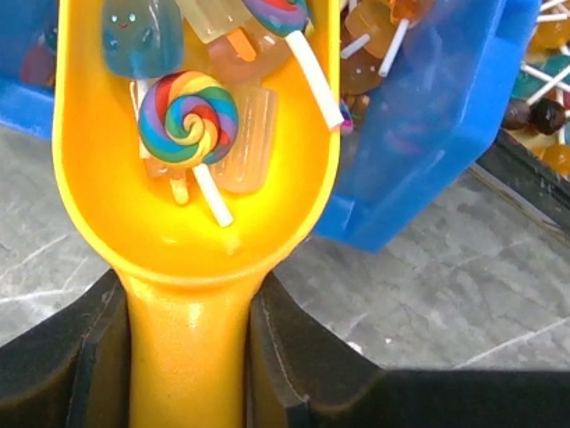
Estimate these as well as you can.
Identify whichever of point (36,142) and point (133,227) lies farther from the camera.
Point (36,142) is deeper.
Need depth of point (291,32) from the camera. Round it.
0.13 m.
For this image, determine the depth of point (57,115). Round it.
I'd estimate 0.12 m.
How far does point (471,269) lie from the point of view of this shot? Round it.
Roughly 0.28 m.
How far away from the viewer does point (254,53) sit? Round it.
Its depth is about 0.13 m.
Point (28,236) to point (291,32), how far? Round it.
roughly 0.17 m
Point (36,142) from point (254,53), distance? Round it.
Best guess: 0.15 m.
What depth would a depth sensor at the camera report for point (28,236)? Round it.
0.24 m.
